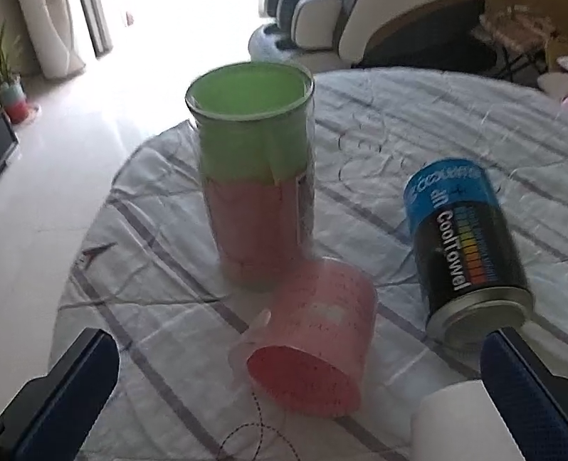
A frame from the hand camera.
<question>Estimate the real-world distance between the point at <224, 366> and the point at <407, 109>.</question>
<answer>About 31.1 cm</answer>
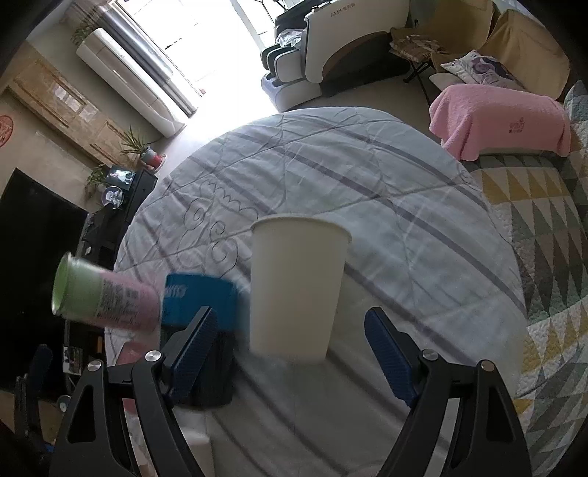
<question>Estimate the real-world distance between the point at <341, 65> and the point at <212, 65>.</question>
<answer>About 211.7 cm</answer>
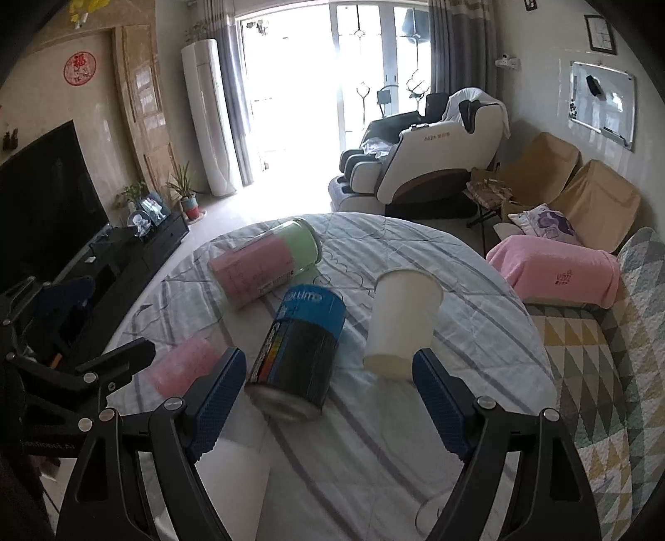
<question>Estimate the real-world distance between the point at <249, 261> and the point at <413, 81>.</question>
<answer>About 274.3 cm</answer>
